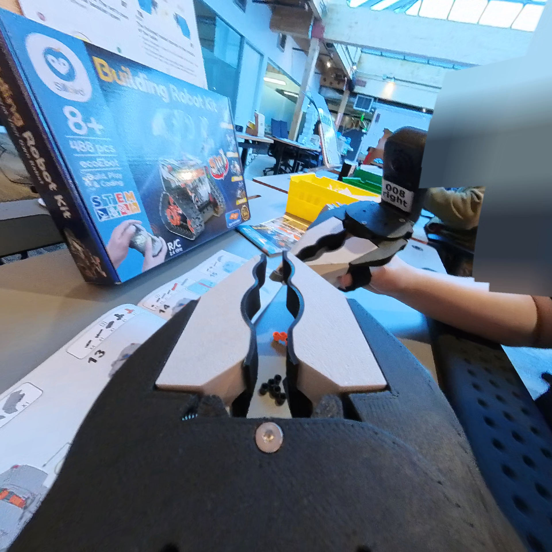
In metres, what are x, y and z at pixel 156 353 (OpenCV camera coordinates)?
(-0.038, 0.024, 0.073)

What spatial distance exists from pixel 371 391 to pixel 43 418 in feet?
0.709

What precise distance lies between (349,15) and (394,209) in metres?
7.423

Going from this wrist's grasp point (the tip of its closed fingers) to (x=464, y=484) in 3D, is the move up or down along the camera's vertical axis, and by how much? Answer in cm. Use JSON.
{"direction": "down", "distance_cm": 5.6}

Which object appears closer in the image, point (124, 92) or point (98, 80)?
point (98, 80)

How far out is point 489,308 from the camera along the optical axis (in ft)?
1.045

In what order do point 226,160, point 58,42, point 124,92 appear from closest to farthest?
point 58,42 < point 124,92 < point 226,160

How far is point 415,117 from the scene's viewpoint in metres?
3.339

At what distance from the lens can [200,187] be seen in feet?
1.179

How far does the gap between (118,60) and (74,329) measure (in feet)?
0.917

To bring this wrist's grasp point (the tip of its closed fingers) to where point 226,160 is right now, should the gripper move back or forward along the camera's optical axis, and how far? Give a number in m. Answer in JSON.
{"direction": "forward", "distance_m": 0.268}

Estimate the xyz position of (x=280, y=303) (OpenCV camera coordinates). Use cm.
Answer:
(0.6, 3.9, 32.7)

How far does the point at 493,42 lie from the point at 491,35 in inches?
4.76

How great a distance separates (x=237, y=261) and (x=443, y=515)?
369mm

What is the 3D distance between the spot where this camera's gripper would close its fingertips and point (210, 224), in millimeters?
267

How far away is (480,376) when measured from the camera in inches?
10.71

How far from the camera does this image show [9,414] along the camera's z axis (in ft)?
0.508

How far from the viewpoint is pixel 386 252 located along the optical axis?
228 millimetres

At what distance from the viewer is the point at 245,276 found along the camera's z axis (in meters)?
0.110

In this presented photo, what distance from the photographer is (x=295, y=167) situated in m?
4.888

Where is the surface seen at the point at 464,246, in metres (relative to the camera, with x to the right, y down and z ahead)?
(0.821, -0.127, 1.010)

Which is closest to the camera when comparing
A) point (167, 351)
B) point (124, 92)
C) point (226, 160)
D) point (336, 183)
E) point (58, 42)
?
point (167, 351)

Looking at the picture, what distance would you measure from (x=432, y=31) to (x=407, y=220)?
22.812ft

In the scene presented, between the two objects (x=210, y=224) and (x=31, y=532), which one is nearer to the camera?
(x=31, y=532)

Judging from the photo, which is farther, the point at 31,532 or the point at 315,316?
the point at 315,316

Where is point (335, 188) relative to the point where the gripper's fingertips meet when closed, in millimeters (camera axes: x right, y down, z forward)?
(199, -279, 623)

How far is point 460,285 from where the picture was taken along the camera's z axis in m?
0.328
